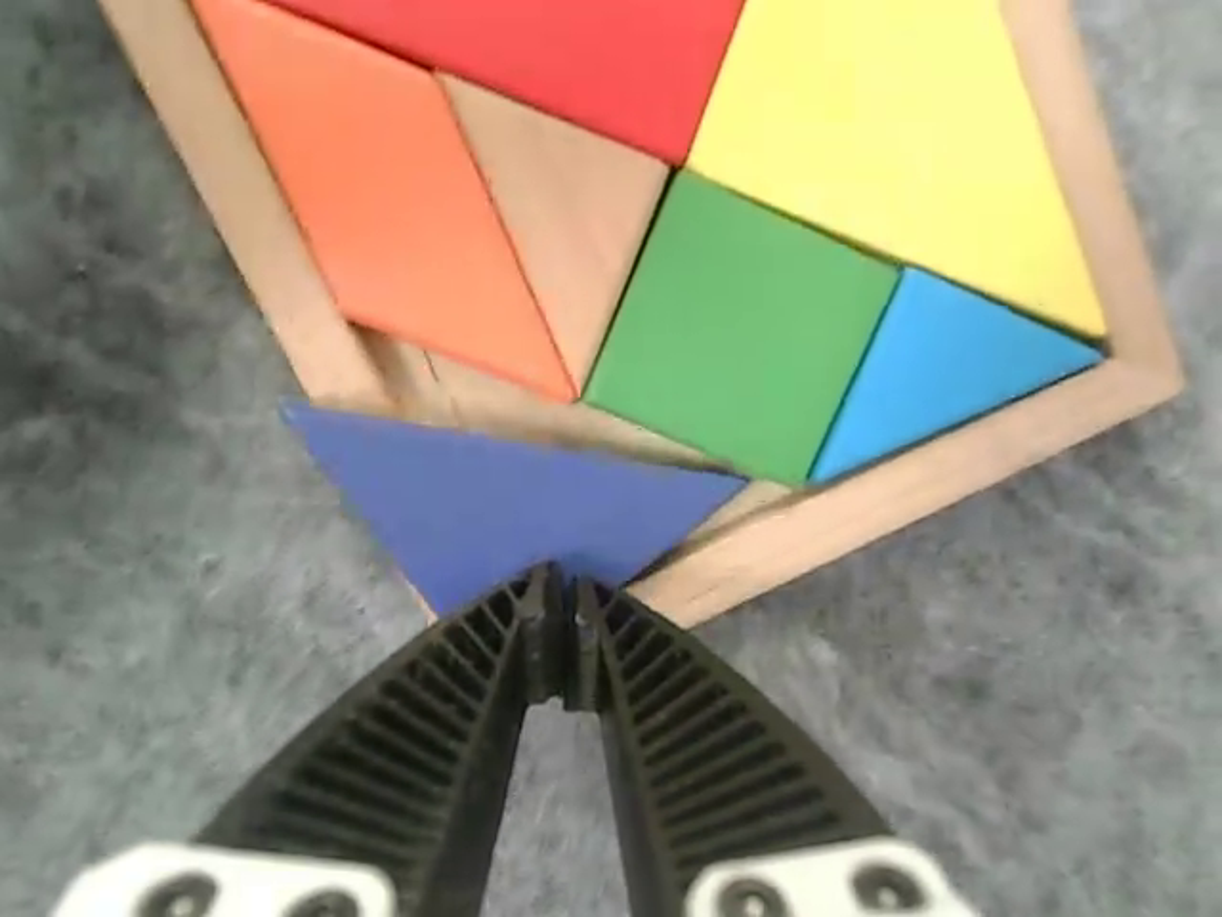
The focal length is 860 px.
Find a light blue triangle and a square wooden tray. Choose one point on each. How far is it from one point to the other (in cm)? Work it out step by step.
Light blue triangle: at (951, 354), depth ≈ 12.7 cm
Square wooden tray: at (778, 533), depth ≈ 13.0 cm
Gap across the image ≈ 3.7 cm
Depth gap = 13.0 − 12.7 = 0.3 cm
Total distance = √(gap across the image² + depth gap²) = √(3.7² + 0.3²) = 3.7 cm
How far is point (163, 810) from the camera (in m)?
0.136
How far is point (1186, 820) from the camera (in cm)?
15.2
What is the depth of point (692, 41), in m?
0.117
